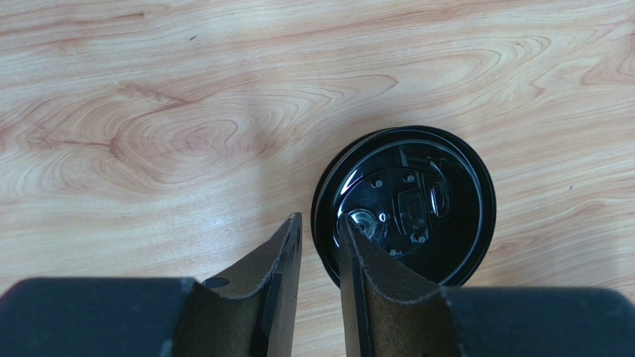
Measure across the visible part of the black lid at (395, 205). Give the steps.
Real size ≈ 9.1 cm
Edges: (312, 206), (495, 205)
Apparent size = √((495 - 312)² + (206 - 205)²) = 183 px
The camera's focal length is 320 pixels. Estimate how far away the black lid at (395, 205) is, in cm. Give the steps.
Depth = focal length · real size / apparent size = 320 · 9.1 / 183 = 15.9 cm
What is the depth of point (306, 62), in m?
0.166
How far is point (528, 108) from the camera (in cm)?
18.7
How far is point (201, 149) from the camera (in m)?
0.165
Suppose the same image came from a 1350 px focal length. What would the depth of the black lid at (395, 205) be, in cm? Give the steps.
Depth = focal length · real size / apparent size = 1350 · 9.1 / 183 = 67.1 cm
